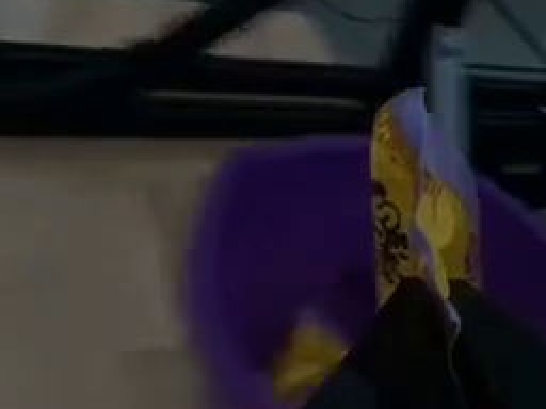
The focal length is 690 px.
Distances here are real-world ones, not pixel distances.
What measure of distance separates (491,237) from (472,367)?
239mm

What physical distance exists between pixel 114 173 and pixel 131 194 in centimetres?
2.1

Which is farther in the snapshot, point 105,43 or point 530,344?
point 105,43

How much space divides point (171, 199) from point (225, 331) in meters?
0.232

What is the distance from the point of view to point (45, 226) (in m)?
0.399

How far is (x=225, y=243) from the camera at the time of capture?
0.245 metres

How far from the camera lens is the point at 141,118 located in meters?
0.471

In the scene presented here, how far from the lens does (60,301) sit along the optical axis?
1.204 feet

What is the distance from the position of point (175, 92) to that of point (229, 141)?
4.9 cm

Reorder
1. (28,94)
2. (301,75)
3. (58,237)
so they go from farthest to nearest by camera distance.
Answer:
(301,75) → (28,94) → (58,237)

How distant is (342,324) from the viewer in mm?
346

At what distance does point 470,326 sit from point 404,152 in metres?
0.036

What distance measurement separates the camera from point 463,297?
95mm

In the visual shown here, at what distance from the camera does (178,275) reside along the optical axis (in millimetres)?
395

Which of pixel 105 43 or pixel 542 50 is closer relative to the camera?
pixel 105 43

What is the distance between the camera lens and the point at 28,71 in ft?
1.507

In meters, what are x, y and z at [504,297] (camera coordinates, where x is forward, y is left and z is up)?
(0.299, -0.104, -0.042)

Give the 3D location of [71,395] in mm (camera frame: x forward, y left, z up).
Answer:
(332, 90, -87)

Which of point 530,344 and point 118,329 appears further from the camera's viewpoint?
point 118,329

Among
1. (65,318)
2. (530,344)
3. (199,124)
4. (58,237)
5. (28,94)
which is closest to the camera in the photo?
(530,344)

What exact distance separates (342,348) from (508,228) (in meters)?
0.101

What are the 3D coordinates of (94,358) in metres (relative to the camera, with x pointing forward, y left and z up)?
(0.348, 0.084, -0.074)

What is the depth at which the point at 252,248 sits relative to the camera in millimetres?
286
